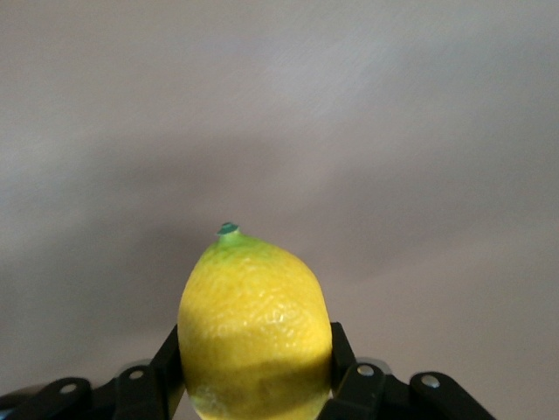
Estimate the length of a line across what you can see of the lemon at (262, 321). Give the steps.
True size ≈ 6.0 cm
Opposite edges: (177, 321), (328, 321)
Size in the image = 328 − 177 = 151 px
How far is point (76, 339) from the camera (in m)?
0.256
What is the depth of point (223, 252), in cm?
13.5
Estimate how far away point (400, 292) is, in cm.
27.4
